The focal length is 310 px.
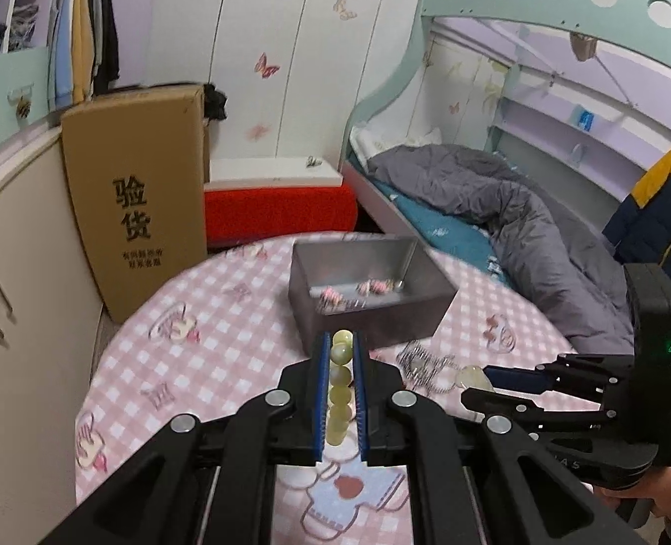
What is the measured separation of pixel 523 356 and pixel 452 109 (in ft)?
6.15

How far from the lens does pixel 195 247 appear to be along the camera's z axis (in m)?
0.97

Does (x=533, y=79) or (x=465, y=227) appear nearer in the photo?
(x=465, y=227)

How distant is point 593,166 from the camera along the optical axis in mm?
1223

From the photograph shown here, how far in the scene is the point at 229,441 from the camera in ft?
0.19

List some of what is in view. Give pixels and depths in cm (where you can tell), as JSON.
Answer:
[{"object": "pendant", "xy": [471, 376], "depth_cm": 21.4}, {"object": "red stool", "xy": [279, 210], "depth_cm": 137.9}, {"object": "bed", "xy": [487, 215], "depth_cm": 116.2}, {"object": "cardboard carton", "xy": [135, 195], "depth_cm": 75.5}, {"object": "grey open box", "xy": [374, 314], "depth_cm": 25.3}, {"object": "pale yellow bead bracelet", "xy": [340, 389]}]

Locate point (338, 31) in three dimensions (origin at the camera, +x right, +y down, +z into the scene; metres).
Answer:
(0.009, -1.208, 1.196)

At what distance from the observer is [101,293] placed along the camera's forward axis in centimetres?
90.2

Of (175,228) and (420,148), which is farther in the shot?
(420,148)

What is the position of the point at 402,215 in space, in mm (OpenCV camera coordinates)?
(274, -235, 1223)

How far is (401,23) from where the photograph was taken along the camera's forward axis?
4.040ft

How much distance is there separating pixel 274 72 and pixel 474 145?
146.6cm

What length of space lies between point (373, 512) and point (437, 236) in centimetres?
103.1

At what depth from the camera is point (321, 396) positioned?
8.2cm

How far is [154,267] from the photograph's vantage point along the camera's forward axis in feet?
3.06

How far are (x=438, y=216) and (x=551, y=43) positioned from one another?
1.62m

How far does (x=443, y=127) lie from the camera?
175.3 cm

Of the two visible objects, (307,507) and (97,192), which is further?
(97,192)
